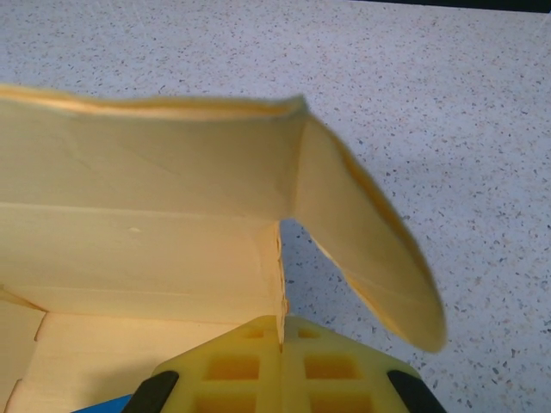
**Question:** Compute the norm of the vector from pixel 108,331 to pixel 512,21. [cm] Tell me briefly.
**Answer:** The distance of pixel 108,331 from pixel 512,21 is about 46.9 cm.

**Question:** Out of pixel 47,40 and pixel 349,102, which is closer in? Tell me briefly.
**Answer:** Checking pixel 47,40 against pixel 349,102, the one with less depth is pixel 349,102.

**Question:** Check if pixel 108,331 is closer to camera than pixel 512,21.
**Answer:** Yep

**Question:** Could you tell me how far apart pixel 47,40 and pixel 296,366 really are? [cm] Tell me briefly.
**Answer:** Pixel 47,40 and pixel 296,366 sit about 44.9 cm from each other.

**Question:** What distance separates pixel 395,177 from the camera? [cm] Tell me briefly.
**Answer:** Pixel 395,177 sits 25.4 cm from the camera.

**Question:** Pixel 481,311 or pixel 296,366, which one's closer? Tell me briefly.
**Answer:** For pixel 296,366 versus pixel 481,311, closer to the camera is pixel 296,366.

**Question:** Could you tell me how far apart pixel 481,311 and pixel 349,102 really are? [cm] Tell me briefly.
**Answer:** The distance of pixel 481,311 from pixel 349,102 is about 19.2 cm.

